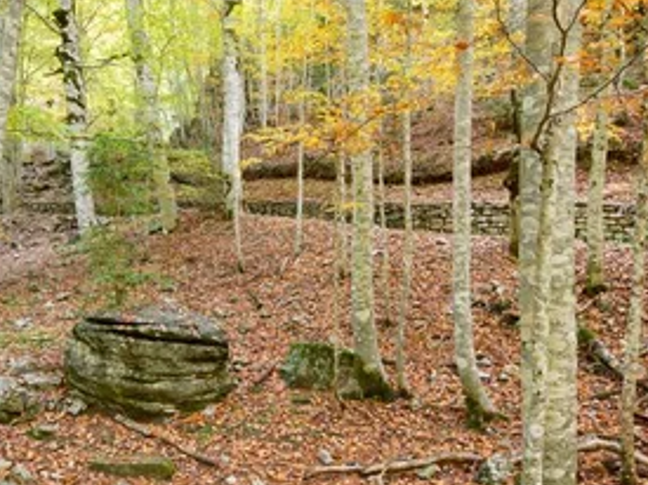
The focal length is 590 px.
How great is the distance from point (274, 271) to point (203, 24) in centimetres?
739

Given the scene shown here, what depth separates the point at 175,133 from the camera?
34.4 m

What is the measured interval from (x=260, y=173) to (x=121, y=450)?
2380cm

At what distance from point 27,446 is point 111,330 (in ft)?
6.41

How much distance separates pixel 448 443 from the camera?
7400 mm

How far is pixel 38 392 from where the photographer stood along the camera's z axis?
785 centimetres

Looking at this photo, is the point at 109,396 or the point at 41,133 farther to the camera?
the point at 41,133

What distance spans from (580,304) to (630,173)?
1176cm

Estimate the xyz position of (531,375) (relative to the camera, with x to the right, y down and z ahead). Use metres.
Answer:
(1.42, 0.94, 4.14)

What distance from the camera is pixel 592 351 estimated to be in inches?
379

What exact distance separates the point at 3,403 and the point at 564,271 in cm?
693

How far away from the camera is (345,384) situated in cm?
875

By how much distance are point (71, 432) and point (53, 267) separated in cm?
853

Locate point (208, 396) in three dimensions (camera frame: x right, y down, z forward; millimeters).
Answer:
(-1679, 2235, 8159)

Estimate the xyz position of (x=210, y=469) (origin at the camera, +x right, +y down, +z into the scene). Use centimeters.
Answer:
(-137, 274, 670)

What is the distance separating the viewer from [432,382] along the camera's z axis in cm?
910

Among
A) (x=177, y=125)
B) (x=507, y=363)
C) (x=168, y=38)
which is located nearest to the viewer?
(x=507, y=363)

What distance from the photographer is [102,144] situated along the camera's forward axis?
11.7 meters

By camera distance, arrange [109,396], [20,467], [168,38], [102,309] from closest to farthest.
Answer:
[20,467], [109,396], [102,309], [168,38]

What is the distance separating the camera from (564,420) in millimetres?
4737

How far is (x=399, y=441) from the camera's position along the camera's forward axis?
7507 mm

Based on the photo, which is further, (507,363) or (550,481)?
(507,363)
